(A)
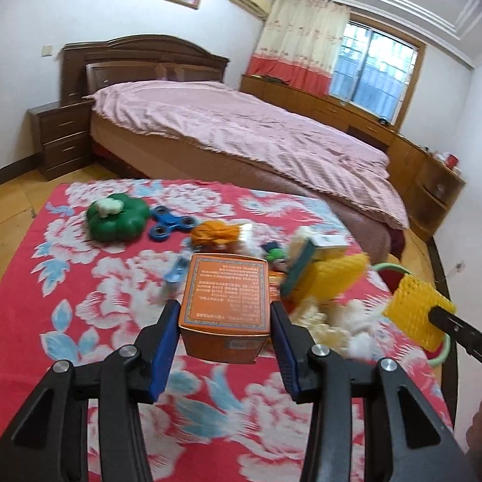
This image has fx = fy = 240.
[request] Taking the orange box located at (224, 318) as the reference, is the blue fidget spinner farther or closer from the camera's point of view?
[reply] Farther
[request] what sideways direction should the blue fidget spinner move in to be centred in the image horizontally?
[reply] Right
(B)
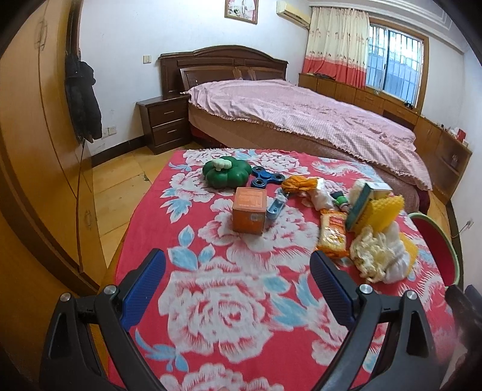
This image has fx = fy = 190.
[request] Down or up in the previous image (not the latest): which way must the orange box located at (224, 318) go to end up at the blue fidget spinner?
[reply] Up
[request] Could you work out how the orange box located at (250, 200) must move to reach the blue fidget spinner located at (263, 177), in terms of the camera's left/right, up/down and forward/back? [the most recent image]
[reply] Right 3.3 centimetres / up 4.4 centimetres / forward 11.0 centimetres
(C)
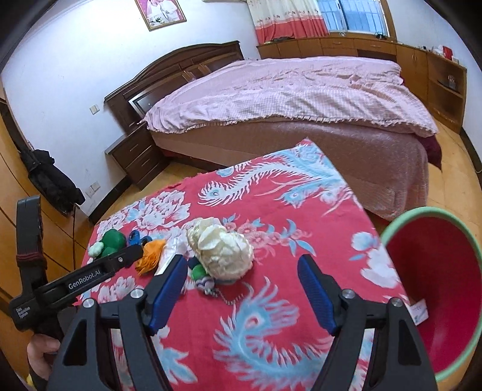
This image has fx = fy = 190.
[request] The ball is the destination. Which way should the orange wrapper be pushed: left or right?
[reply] Right
